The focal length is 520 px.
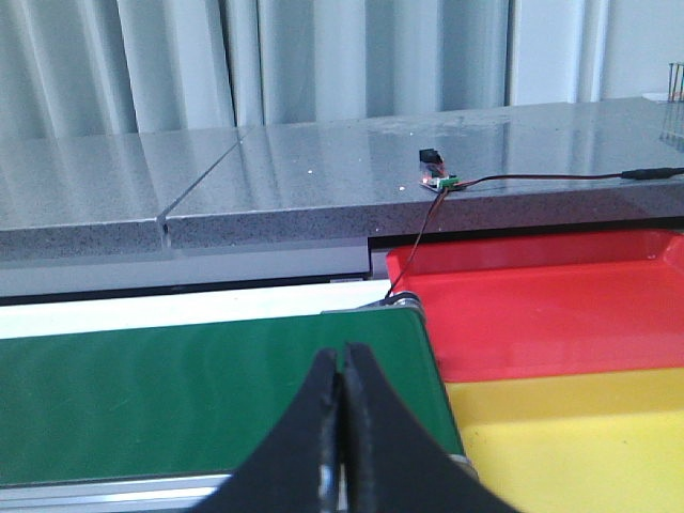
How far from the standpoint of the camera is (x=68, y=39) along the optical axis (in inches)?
45.53

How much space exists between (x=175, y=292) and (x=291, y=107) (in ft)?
2.259

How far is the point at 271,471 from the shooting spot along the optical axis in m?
0.069

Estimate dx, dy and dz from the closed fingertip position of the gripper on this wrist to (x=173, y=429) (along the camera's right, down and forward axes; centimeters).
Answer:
(-9.6, 7.3, 18.3)

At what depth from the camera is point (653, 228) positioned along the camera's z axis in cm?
59.3

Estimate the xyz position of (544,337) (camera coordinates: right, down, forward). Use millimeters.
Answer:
(186, 84, 476)

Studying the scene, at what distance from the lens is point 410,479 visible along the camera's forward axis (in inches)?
2.62

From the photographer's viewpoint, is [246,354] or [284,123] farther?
[284,123]

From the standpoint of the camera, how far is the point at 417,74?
46.38 inches

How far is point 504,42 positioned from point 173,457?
110.6cm

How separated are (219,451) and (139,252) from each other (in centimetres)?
35.5

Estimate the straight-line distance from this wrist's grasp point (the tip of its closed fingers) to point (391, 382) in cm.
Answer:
21.4

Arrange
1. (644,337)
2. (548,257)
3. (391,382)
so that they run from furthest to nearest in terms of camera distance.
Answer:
(548,257), (644,337), (391,382)

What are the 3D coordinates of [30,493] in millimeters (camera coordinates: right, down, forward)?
(-157, 127, 269)

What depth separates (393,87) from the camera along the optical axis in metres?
1.212

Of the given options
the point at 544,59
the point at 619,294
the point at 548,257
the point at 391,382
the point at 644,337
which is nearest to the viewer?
the point at 391,382

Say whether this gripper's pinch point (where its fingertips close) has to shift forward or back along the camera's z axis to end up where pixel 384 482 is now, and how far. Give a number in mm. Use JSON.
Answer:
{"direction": "back", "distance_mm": 50}

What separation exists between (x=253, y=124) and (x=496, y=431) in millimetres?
956

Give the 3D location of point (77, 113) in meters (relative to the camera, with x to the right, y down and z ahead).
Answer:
(-0.600, -0.300, 1.221)

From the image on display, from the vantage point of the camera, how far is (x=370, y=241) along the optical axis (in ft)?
1.968

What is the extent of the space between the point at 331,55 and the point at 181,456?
40.74 inches

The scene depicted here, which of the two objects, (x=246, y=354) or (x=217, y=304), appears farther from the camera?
(x=217, y=304)

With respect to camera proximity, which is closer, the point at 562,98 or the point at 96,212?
the point at 96,212

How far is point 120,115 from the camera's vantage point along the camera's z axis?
1193 millimetres

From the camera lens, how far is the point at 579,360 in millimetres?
440

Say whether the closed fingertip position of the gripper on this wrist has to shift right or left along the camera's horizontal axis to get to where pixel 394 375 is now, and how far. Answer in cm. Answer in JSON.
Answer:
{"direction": "right", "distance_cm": 3.2}

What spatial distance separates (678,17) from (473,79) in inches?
16.11
